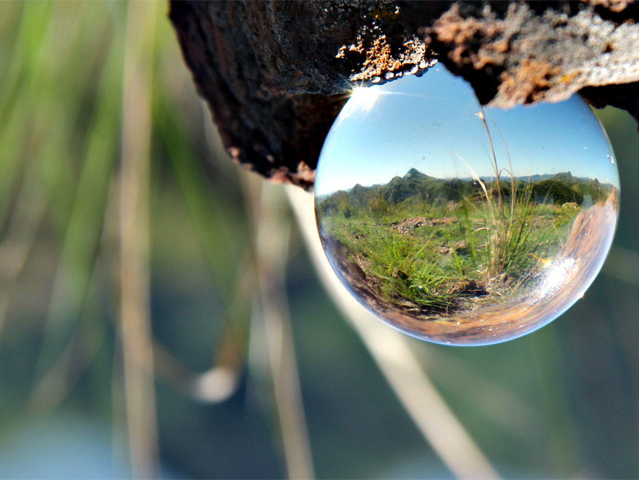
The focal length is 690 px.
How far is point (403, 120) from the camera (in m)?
0.133
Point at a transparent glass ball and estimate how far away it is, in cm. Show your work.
Pixel: (465, 209)
Edges: (316, 184), (613, 231)
Span in the image = sqrt((613 - 316)**2 + (231 - 184)**2) = 301 px
True span ~ 5.9 cm
Depth = focal length * true span / span in the image = 690 * 5.9 / 301 = 13.5 cm
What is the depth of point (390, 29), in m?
0.124
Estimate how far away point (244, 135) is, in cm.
17.9
